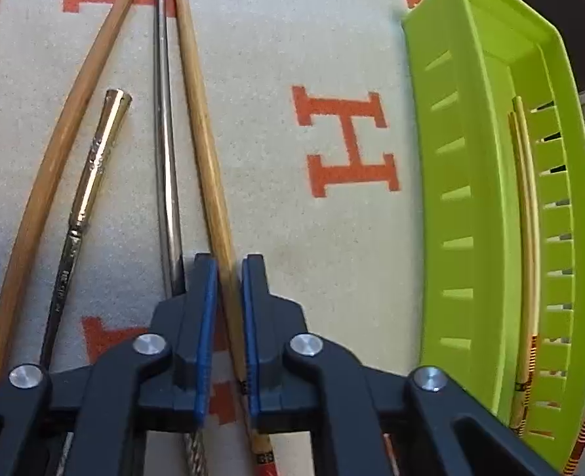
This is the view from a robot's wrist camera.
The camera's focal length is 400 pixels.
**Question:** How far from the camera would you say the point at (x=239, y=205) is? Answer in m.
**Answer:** Approx. 0.137 m

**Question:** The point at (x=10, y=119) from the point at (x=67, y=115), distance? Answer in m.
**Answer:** Approx. 0.020 m

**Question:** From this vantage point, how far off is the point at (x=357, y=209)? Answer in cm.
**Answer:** Approx. 16.0 cm

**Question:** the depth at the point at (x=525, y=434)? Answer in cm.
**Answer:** Approx. 20.7 cm

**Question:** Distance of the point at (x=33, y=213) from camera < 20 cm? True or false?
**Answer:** True

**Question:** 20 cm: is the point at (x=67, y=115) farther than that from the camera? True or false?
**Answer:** False

